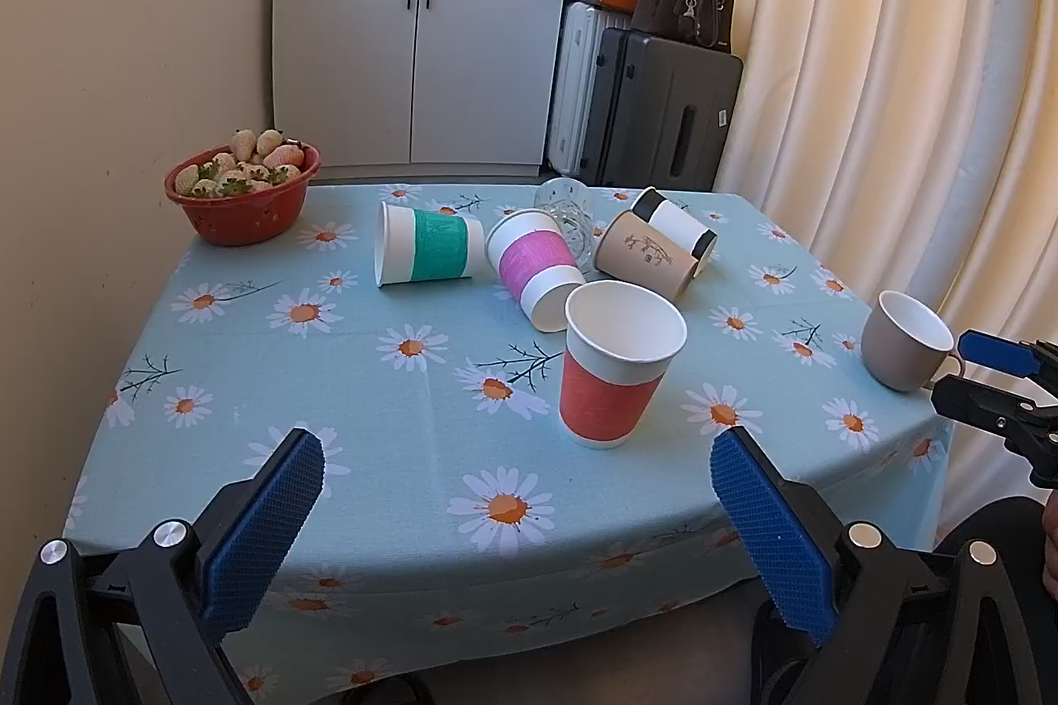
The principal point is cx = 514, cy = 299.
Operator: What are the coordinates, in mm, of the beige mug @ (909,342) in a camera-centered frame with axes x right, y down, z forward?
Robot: 360, 40, 343
